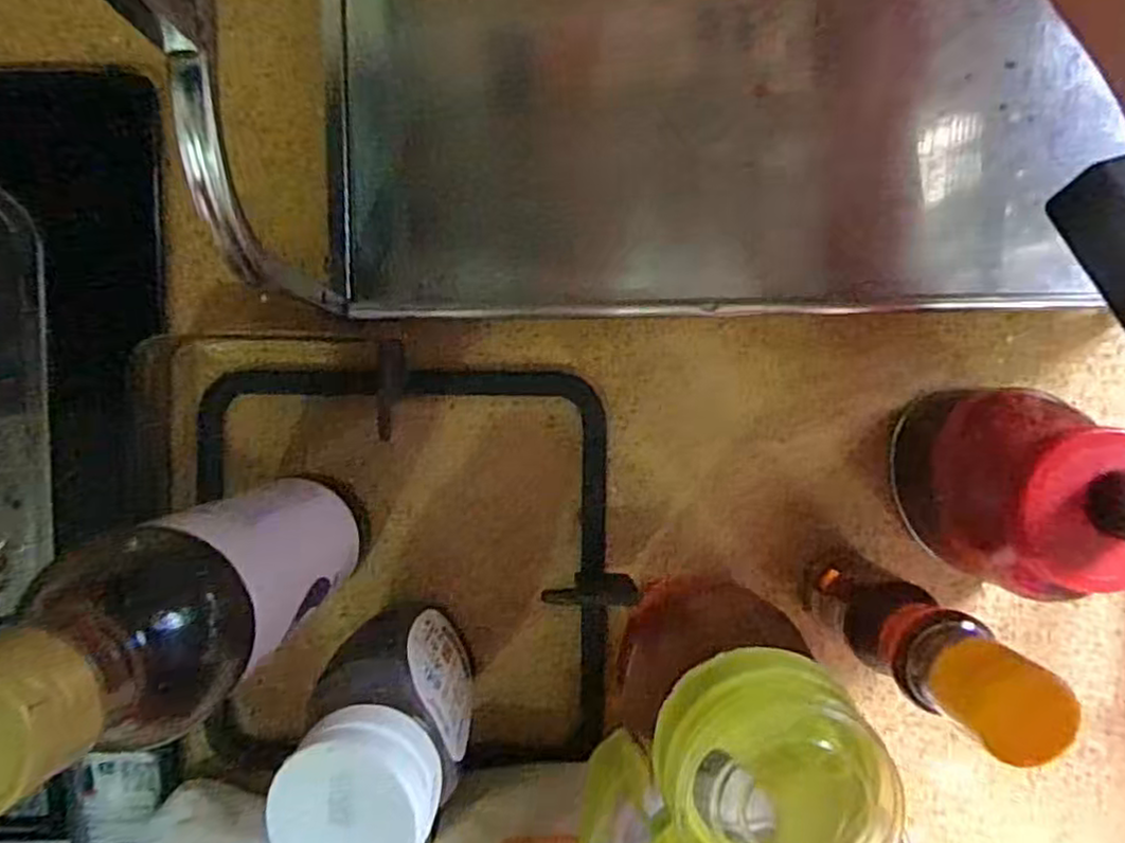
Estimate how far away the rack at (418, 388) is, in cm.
38.4
